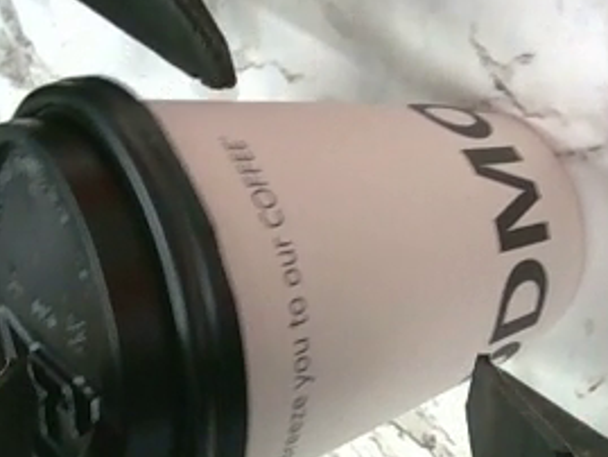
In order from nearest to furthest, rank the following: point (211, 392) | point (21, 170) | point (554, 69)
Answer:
1. point (211, 392)
2. point (21, 170)
3. point (554, 69)

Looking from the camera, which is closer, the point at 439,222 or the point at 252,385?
the point at 252,385

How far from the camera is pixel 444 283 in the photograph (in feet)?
0.555

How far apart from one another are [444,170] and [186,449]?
7.8 centimetres

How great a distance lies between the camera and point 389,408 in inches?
6.81

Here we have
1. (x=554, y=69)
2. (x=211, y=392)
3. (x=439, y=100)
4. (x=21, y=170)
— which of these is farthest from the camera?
(x=439, y=100)

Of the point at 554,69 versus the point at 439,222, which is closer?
the point at 439,222

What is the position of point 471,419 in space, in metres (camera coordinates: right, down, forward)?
(0.028, 0.032, 0.146)

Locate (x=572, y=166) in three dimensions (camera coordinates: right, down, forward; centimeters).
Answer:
(6.2, -1.4, 20.5)

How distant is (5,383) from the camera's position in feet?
0.438

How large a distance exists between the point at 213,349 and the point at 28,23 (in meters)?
0.382

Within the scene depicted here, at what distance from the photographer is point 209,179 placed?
0.468 ft

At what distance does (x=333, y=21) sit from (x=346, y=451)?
0.139 m

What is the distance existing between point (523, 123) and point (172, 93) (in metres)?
0.176

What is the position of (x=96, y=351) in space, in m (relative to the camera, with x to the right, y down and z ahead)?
(-0.033, 0.019, 0.138)

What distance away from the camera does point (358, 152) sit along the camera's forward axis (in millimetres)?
169

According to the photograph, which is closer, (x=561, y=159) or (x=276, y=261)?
(x=276, y=261)

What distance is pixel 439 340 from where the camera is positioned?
172 mm

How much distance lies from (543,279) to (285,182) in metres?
0.071

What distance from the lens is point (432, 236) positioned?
0.169 m

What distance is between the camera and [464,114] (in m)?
0.205

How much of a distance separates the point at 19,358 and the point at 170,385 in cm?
3.6

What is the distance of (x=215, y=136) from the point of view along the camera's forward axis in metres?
0.151
